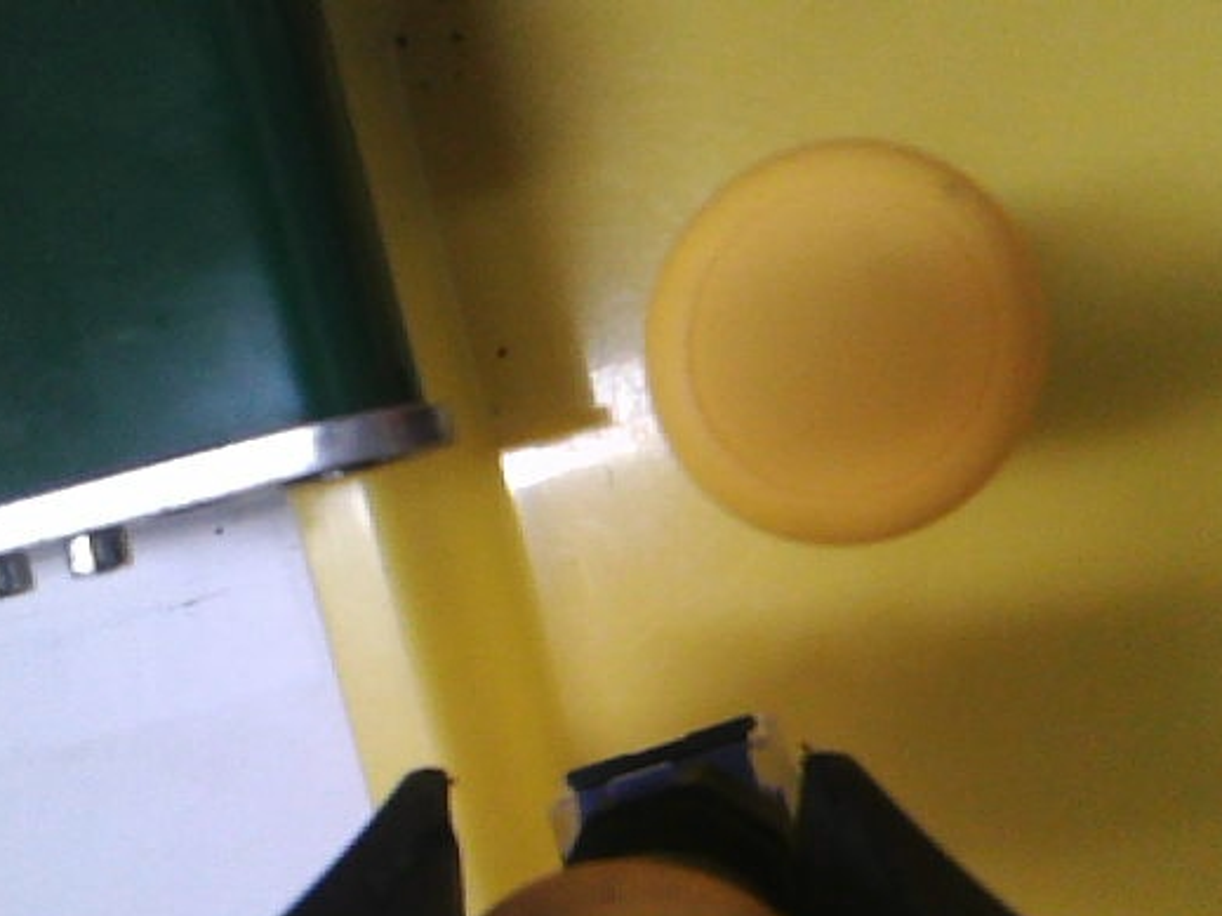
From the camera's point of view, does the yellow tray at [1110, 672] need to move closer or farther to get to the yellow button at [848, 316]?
closer

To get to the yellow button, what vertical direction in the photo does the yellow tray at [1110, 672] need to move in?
up

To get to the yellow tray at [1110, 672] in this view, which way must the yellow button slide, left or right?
right

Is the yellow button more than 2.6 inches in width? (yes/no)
No.

